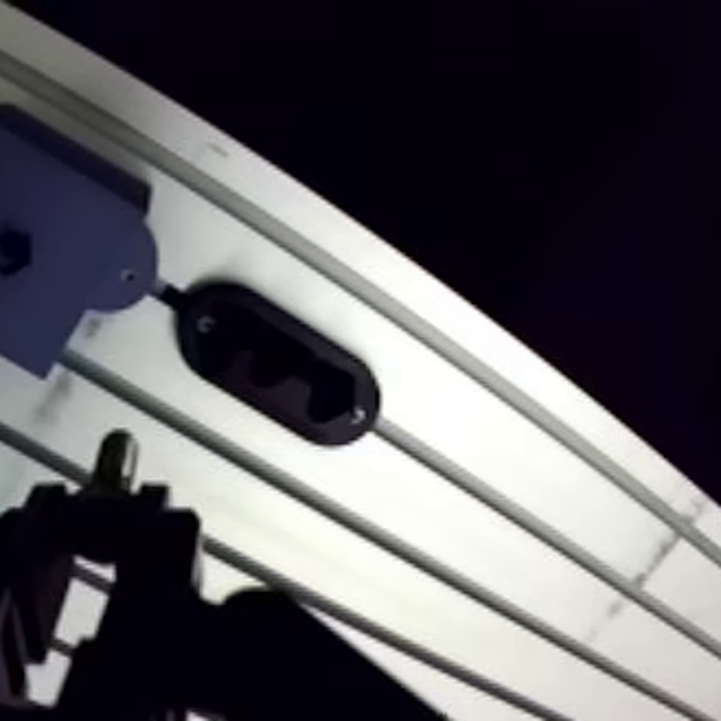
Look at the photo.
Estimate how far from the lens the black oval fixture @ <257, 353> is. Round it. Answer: 0.35 meters from the camera.
